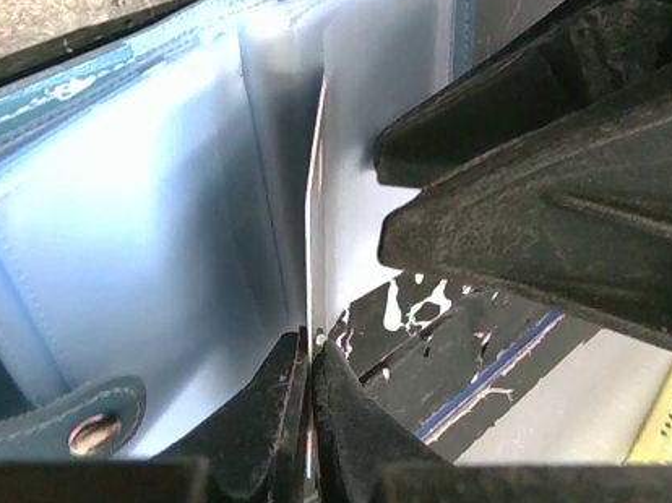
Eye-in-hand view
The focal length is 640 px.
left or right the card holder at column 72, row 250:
left
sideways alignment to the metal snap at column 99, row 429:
left: 38 mm
